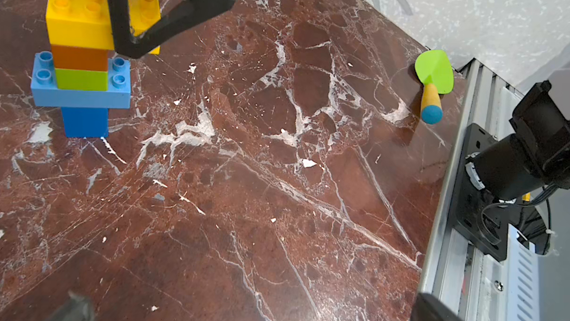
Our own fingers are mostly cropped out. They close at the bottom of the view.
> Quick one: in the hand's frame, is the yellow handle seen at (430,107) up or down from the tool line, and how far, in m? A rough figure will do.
Down 0.08 m
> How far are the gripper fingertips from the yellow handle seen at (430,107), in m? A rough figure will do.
About 0.41 m
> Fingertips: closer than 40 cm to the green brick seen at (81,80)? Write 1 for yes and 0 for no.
1
